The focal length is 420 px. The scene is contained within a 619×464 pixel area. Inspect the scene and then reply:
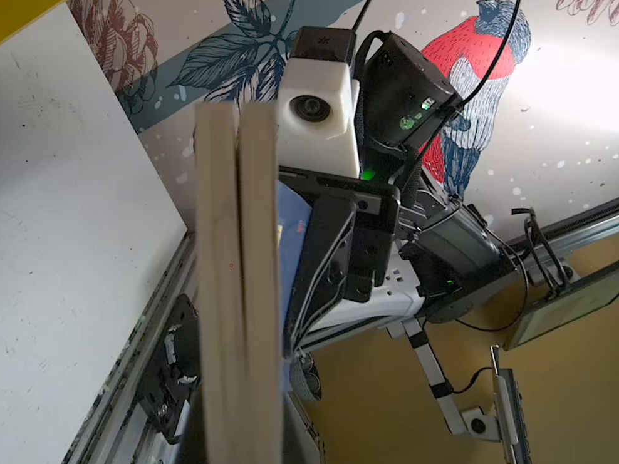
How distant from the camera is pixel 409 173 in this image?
345 mm

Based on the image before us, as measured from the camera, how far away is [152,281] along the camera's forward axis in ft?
1.96

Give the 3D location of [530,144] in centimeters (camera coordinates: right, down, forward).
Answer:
(37.5, -14.9, 80.0)

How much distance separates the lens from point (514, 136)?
0.79 metres

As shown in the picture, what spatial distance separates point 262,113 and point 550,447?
1.20 m

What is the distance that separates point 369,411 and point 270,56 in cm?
77.7

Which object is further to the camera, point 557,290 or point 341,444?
point 341,444

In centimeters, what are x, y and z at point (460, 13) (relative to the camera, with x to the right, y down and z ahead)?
(23.9, -33.4, 69.7)

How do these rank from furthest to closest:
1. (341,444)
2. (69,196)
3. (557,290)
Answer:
(341,444)
(557,290)
(69,196)

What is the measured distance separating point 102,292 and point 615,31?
0.84 meters

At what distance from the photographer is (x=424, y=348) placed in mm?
915

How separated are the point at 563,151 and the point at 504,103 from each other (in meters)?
0.14

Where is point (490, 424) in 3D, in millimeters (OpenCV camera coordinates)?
(306, 309, 872)

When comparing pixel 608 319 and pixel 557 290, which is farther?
pixel 608 319

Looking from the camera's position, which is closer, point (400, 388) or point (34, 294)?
point (34, 294)

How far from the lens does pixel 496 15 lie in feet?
2.30

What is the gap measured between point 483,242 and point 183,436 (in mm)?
462

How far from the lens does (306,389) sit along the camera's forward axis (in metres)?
0.95

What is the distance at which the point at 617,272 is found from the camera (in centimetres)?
73.9

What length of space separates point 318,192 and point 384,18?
56.1 cm

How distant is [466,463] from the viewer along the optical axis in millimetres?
1104

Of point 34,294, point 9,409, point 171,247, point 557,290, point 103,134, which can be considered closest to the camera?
point 9,409

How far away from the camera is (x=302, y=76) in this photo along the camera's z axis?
0.646 feet
